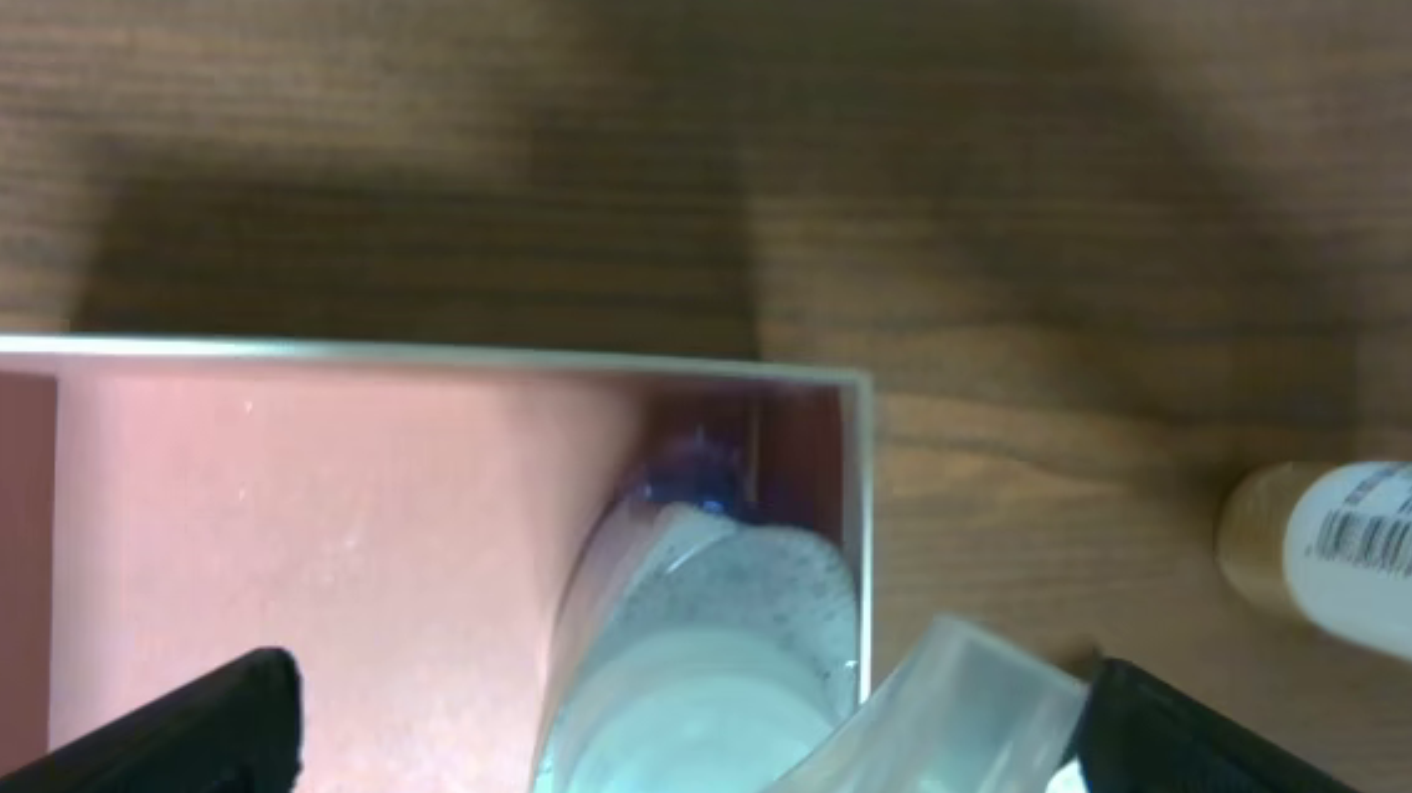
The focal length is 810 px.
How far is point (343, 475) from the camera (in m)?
0.22
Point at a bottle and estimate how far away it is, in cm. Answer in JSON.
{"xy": [1350, 542], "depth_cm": 20.0}
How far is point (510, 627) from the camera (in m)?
0.22
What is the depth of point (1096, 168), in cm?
24.0
